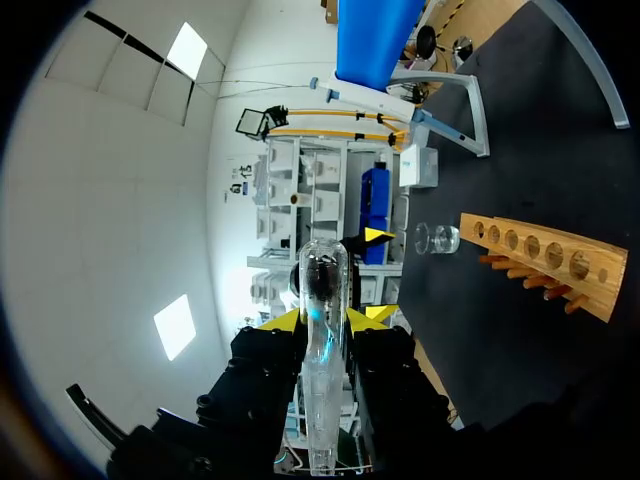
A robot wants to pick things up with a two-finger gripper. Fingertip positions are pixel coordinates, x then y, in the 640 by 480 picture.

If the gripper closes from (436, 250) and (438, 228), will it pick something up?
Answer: No

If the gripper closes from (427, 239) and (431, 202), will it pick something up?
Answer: No

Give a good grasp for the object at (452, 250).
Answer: [[431, 258], [432, 218]]

